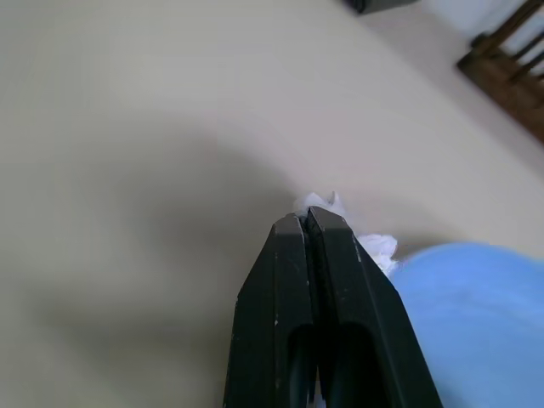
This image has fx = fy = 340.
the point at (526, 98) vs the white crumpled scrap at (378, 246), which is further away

It would be the point at (526, 98).

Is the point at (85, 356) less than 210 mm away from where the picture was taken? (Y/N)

Y

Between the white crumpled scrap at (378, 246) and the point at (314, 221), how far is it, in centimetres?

I get 4.5 cm.

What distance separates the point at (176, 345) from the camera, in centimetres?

That's 9.4 cm.

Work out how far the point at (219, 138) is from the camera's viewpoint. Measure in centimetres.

The point at (219, 138) sits about 15.1 cm away.

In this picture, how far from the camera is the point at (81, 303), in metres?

Maybe 0.095 m.

